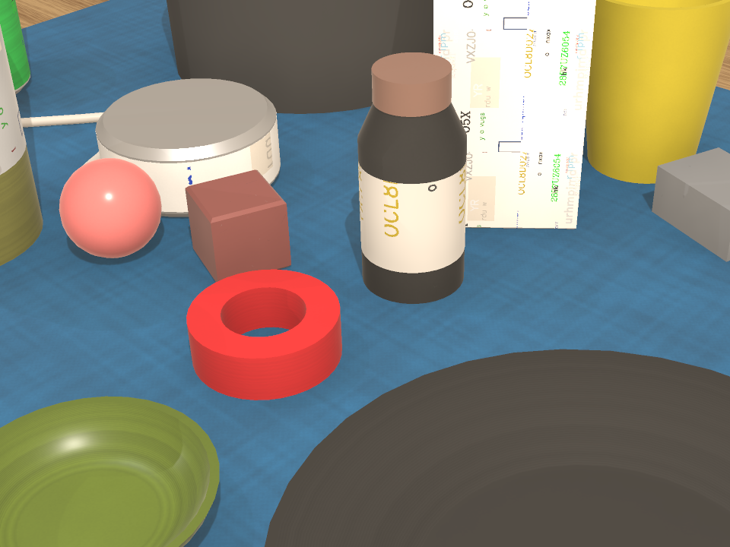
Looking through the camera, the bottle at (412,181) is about 0.420 m away.
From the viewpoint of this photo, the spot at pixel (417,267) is 0.441 m away.
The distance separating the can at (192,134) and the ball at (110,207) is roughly 0.065 m.
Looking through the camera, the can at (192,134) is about 0.506 m away.
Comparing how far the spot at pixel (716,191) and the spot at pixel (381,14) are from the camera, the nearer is the spot at pixel (716,191).
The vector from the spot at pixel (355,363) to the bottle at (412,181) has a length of 0.071 m.
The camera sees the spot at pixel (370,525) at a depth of 0.337 m.
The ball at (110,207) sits 0.459 m from the camera.
